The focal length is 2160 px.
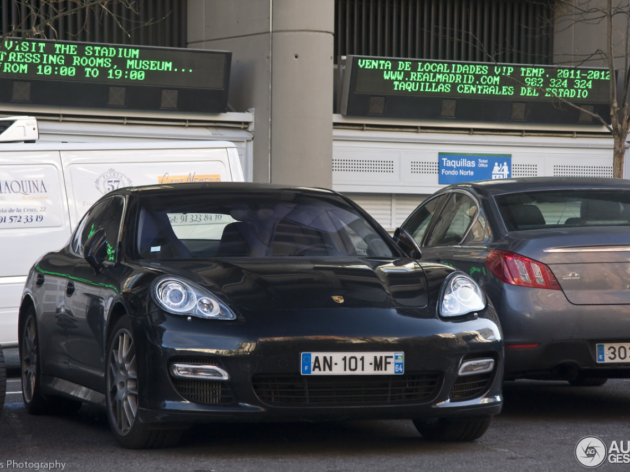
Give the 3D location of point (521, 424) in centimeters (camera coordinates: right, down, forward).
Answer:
(120, 109, 1252)

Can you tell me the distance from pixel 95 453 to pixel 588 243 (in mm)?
3384

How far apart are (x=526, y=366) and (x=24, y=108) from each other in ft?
78.6

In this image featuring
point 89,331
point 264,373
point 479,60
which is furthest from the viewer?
point 479,60

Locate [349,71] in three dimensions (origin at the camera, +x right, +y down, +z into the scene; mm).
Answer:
(615, -2945, 38723)

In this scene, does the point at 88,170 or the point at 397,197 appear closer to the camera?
the point at 88,170

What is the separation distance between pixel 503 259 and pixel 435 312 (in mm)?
2293

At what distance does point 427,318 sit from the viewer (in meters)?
10.2

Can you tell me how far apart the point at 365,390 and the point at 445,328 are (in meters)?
0.52

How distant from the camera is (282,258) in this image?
37.1ft

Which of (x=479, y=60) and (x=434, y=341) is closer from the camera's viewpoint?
(x=434, y=341)

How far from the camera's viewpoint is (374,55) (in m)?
43.0

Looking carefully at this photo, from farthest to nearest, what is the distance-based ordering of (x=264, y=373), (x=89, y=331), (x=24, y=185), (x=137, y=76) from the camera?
(x=137, y=76)
(x=24, y=185)
(x=89, y=331)
(x=264, y=373)

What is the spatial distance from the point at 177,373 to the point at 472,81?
3116 cm

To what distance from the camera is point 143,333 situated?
10027 mm

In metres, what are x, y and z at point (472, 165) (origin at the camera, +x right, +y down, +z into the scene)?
(3.05, -1.36, 41.86)

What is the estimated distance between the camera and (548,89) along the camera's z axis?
37056mm

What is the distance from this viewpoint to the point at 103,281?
1138 centimetres

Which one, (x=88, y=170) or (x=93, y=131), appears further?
(x=93, y=131)

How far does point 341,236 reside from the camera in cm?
1223

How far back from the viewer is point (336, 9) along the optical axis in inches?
1683

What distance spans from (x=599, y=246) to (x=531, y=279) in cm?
43

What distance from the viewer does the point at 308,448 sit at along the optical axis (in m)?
10.7
